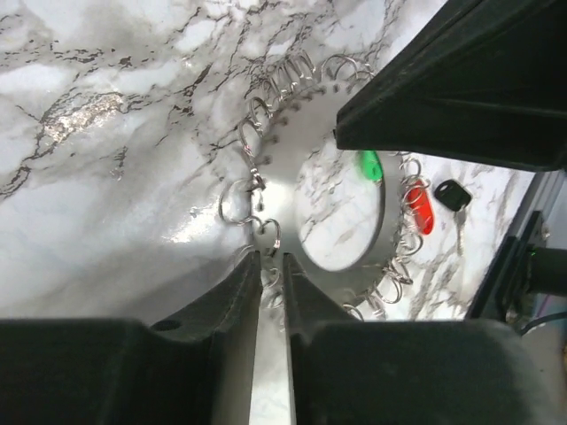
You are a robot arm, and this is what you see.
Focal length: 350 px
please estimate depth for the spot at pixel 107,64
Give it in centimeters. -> Estimated at 12.6cm.
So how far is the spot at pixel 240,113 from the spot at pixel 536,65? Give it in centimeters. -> My estimate is 11.6cm.
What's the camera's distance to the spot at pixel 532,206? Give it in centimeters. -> About 50.9cm.
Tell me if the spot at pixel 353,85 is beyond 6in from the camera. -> Yes
